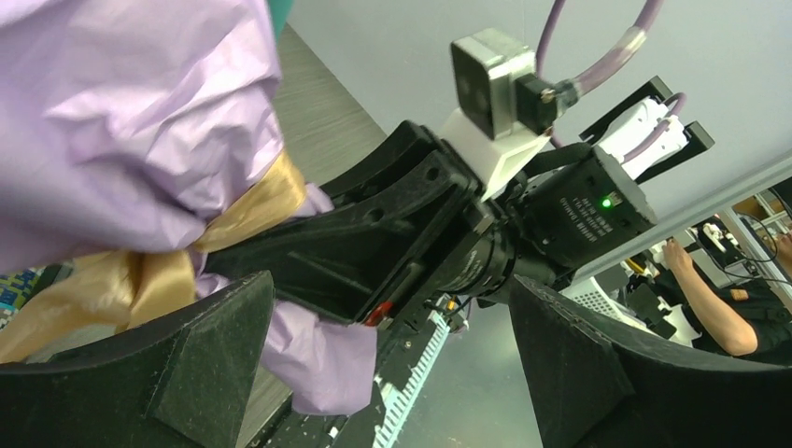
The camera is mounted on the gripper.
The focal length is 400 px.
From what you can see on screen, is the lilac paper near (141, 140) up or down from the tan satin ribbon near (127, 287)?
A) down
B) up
B
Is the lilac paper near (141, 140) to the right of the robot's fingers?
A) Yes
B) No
B
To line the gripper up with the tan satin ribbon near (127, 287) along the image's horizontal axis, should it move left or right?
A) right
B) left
B
